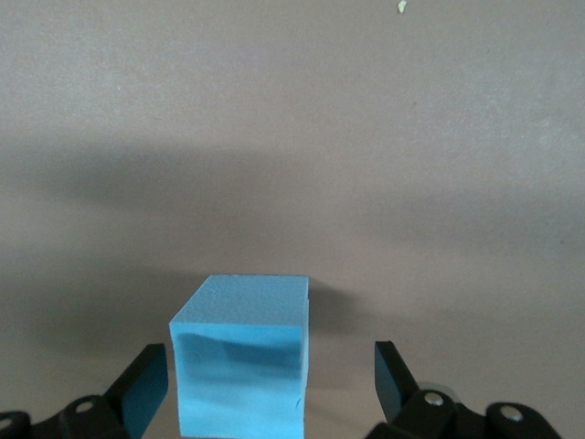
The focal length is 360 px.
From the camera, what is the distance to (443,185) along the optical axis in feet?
0.626

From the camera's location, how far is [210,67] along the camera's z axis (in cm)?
18.5

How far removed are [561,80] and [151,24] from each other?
0.211m

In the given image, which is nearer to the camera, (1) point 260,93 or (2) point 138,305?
(1) point 260,93

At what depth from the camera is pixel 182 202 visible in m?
0.202

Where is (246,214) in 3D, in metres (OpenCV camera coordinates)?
(-0.027, -0.004, 0.200)

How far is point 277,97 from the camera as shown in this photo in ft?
0.611

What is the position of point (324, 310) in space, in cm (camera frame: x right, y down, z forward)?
(1.8, 5.3, 21.0)

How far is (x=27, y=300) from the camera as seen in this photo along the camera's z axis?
0.221m

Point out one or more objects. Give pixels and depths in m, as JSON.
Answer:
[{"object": "blue block", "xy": [240, 356], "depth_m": 0.144}]

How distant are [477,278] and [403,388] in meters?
0.113

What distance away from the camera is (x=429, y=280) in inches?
7.98

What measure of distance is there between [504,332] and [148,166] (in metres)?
0.227

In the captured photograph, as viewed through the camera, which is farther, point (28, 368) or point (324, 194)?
point (28, 368)

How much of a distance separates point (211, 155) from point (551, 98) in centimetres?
17.9

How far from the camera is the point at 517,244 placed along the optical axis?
19.5 cm

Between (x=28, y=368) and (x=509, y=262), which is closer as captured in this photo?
(x=509, y=262)

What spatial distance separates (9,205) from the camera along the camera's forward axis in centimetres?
20.9
